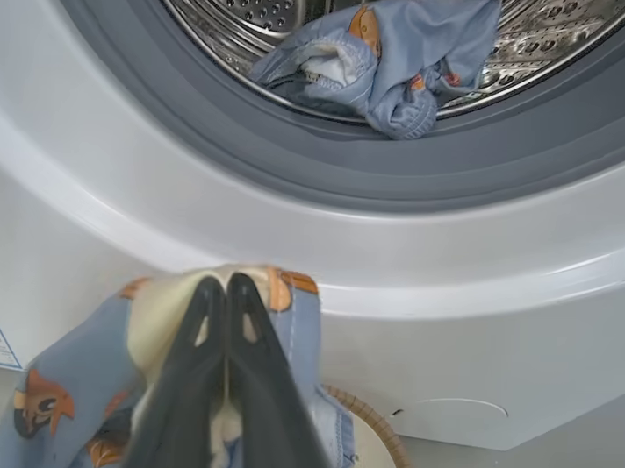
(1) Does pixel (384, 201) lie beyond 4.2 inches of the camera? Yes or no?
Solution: yes
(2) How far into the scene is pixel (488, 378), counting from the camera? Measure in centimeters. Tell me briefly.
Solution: The distance from the camera to pixel (488, 378) is 35.0 centimeters.
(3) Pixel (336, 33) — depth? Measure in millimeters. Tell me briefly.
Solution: The range from the camera to pixel (336, 33) is 254 millimeters.
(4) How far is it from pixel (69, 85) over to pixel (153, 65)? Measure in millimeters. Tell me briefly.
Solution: The segment joining pixel (69, 85) and pixel (153, 65) has a length of 41 millimeters.
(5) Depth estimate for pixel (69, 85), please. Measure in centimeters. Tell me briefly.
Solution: Relative to the camera, pixel (69, 85) sits at a depth of 17.3 centimeters.
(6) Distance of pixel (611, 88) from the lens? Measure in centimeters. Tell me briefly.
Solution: From the lens, pixel (611, 88) is about 22.1 centimeters away.
